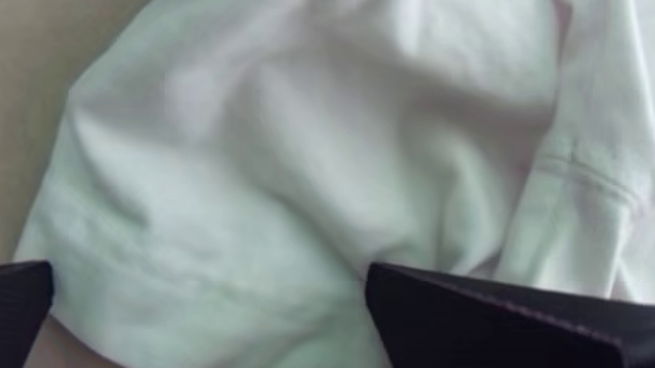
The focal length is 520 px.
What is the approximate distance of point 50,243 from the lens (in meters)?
0.096

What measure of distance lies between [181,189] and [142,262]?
0.65 inches

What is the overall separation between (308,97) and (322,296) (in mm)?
41

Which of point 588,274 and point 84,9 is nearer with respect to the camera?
point 588,274

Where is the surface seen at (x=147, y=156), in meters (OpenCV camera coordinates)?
(-0.035, -0.005, 0.096)

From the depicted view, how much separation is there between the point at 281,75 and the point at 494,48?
4.5cm

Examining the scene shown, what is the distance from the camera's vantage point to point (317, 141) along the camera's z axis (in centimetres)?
10.1

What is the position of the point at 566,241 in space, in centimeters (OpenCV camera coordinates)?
(5.1, 1.3, 10.0)

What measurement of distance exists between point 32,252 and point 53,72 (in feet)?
0.169

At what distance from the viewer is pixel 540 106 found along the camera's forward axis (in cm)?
10.6

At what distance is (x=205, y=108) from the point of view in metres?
0.095

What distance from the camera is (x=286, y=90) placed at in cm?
9.8

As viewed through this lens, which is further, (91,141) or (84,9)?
(84,9)

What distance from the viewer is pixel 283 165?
101 millimetres

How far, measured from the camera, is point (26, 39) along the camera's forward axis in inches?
4.70

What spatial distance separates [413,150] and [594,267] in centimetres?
4.8

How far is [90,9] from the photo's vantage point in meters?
0.126

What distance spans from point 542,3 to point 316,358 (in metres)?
0.095

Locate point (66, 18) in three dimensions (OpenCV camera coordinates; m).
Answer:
(-0.071, -0.046, 0.124)

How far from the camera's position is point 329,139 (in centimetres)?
10.2

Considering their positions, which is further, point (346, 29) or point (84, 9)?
point (84, 9)
